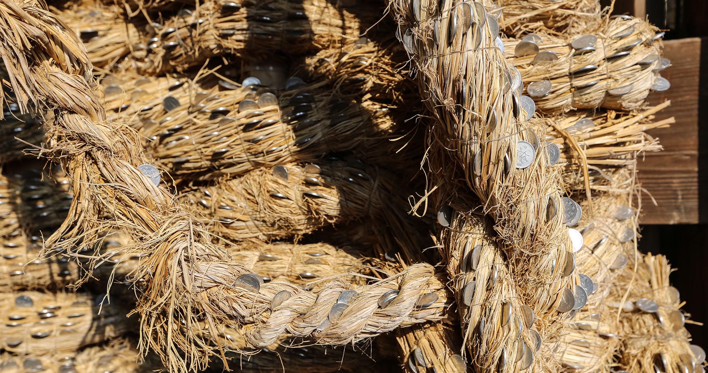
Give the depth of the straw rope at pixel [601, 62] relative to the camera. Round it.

Approx. 22in

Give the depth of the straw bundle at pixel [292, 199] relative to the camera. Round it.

Approx. 24in

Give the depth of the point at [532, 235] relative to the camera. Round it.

Approx. 20in

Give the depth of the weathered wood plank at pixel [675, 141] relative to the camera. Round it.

Approx. 27in

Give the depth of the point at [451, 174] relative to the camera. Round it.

Approx. 20in

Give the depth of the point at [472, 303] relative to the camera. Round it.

Approx. 20in

